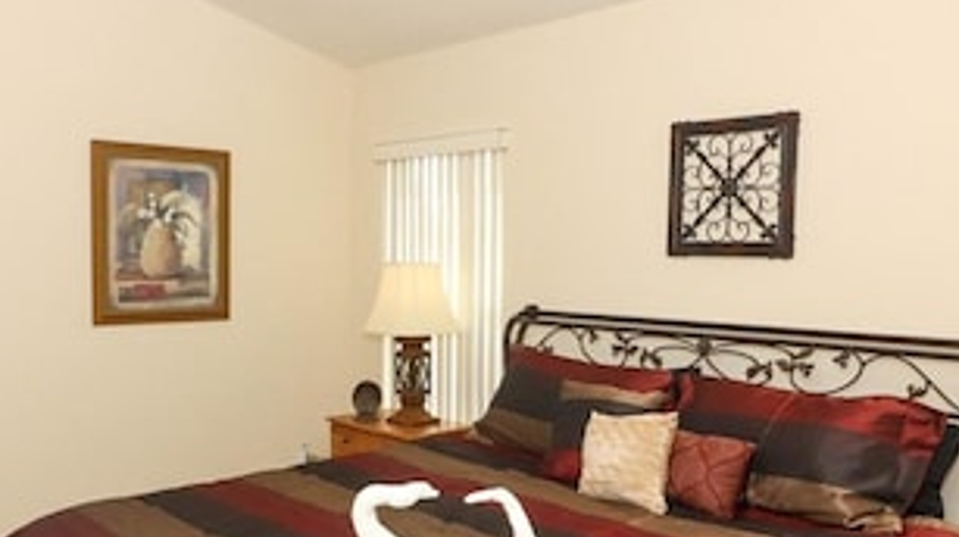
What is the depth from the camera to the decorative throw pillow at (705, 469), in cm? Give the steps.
Edges: (715, 434), (698, 515)
Actual size parallel to the image plane ≈ 24.2 cm
Apparent size = √((715 − 698)² + (515 − 434)²) = 83 px
Focal length ≈ 960 px
Distance from the camera = focal length × actual size / apparent size = 960 × 24.2 / 83 = 279.9 cm
